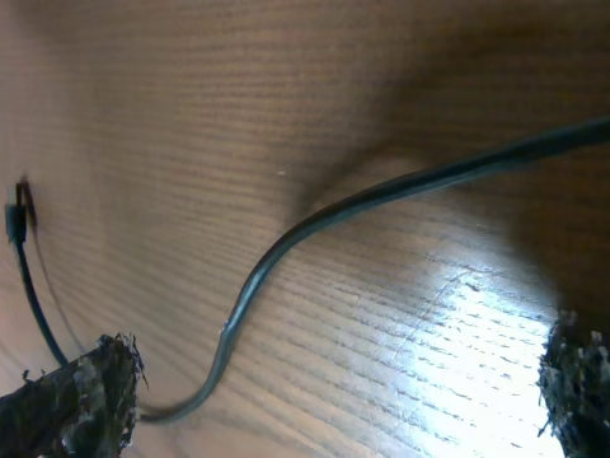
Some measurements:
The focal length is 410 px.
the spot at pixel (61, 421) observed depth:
7.4 centimetres
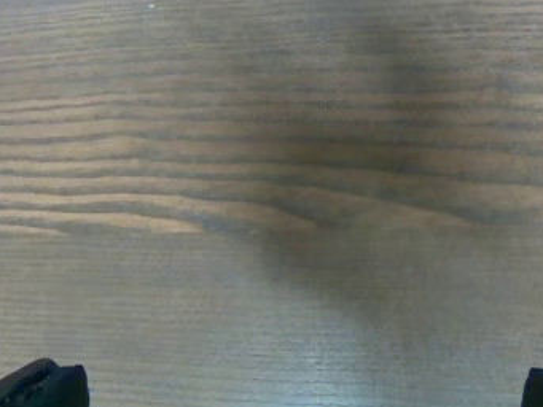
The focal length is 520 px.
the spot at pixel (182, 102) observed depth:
28.9 centimetres
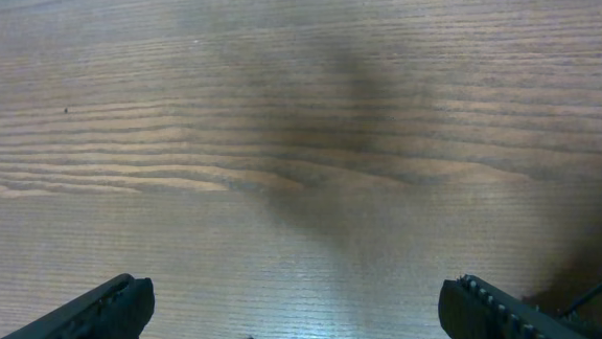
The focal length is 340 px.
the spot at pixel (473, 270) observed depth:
22.8 centimetres
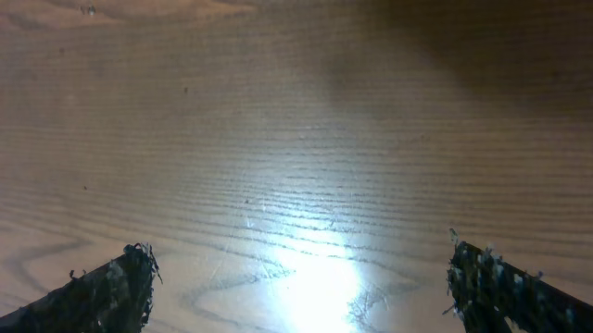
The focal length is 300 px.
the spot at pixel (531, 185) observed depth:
17.4 centimetres
